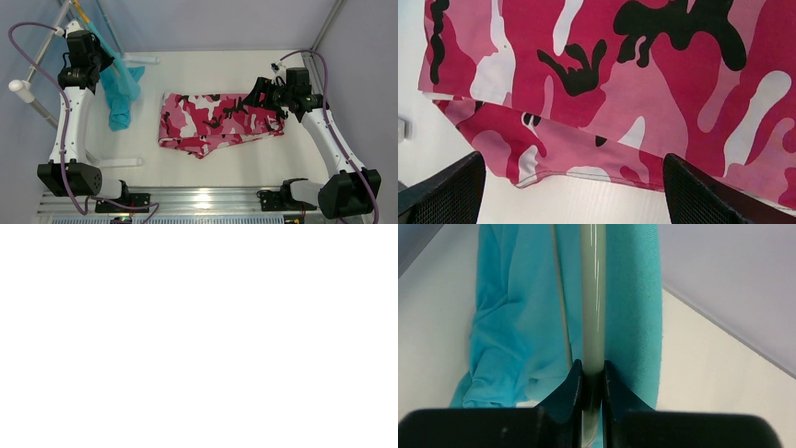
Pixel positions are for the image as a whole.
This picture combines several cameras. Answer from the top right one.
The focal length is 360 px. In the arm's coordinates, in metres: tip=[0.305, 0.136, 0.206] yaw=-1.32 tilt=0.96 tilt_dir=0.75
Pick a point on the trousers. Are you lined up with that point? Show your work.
Trousers: pixel (651, 31)
Where the gripper would land if it went straight down: (692, 127)
Gap right in the image ~ -0.031 m
Gap up in the image ~ 0.075 m
Image right, in the arm's axes = (cos(yaw), sin(yaw)) = (cos(-1.32), sin(-1.32)) = (0.248, -0.969)
Image up, in the arm's axes = (-sin(yaw), cos(yaw)) = (0.969, 0.248)
Move = gap right * image right + gap up * image up = -0.031 * (0.248, -0.969) + 0.075 * (0.969, 0.248) = (0.065, 0.049) m
Target = tip + move = (0.305, 0.136) + (0.065, 0.049) = (0.370, 0.185) m
Length of the move = sqrt(0.065**2 + 0.049**2) = 0.081 m
Lined up (within 0.02 m)? 0.081 >= 0.02, so no
